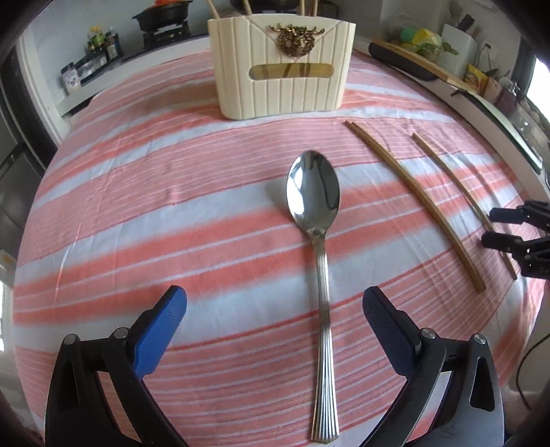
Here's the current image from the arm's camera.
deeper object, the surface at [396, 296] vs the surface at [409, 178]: surface at [409, 178]
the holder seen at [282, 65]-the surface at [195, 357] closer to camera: surface at [195, 357]
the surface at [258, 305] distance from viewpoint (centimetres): 11.9
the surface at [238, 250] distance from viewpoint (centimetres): 13.7
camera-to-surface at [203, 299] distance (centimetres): 12.0
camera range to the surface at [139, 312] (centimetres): 11.2
